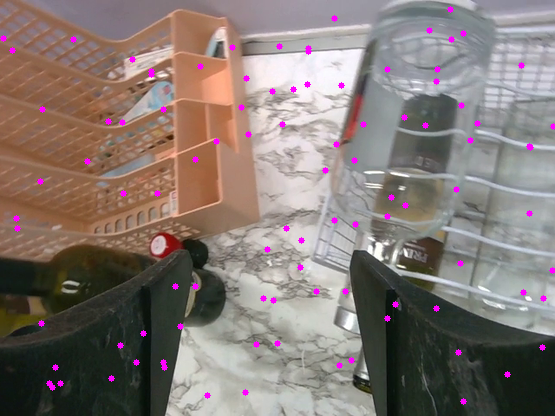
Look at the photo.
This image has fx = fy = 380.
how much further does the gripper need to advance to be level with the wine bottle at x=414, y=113 12.8 cm
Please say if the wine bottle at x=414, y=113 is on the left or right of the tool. right
